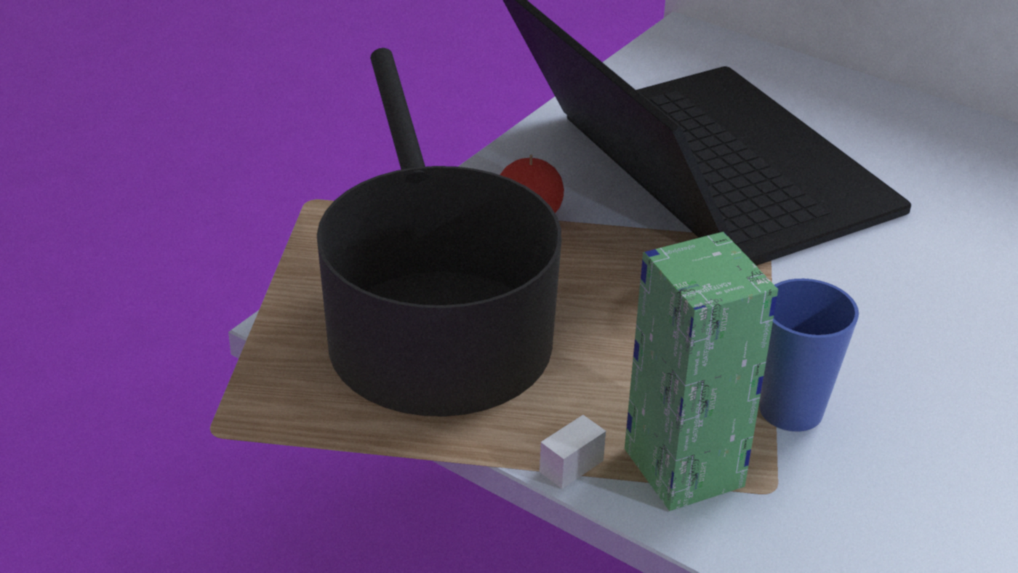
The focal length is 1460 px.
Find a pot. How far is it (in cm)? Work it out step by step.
Pixel: (437, 262)
Edges: (318, 224), (560, 245)
Span in pixels = sqrt((560 - 318)^2 + (245 - 224)^2) = 243 px
Real span ≈ 20.1 cm
Depth = focal length * real span / span in pixels = 1460 * 20.1 / 243 = 120.8 cm
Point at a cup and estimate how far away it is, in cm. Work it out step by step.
Pixel: (805, 356)
Edges: (799, 430), (819, 280)
Span in pixels = sqrt((819 - 799)^2 + (430 - 280)^2) = 151 px
Real span ≈ 12.3 cm
Depth = focal length * real span / span in pixels = 1460 * 12.3 / 151 = 118.9 cm
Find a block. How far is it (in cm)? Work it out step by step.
Pixel: (572, 451)
Edges: (540, 472), (604, 430)
Span in pixels = sqrt((604 - 540)^2 + (472 - 430)^2) = 77 px
Real span ≈ 5.9 cm
Depth = focal length * real span / span in pixels = 1460 * 5.9 / 77 = 111.9 cm
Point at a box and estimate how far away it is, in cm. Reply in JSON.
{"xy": [697, 368], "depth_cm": 102.7}
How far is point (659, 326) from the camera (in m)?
1.048
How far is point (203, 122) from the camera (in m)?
2.806
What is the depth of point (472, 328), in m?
1.135
